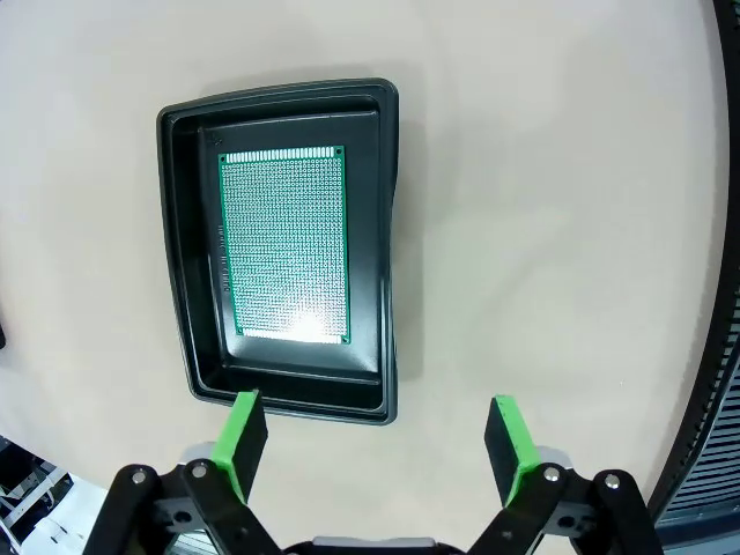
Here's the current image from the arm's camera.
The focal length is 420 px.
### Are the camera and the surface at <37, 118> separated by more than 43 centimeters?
no

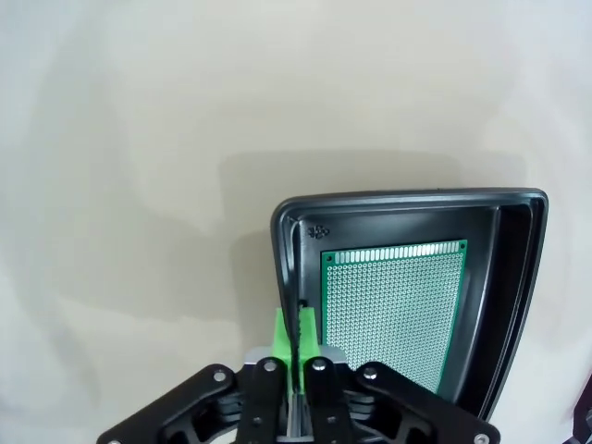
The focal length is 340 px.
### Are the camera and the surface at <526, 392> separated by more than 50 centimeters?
no

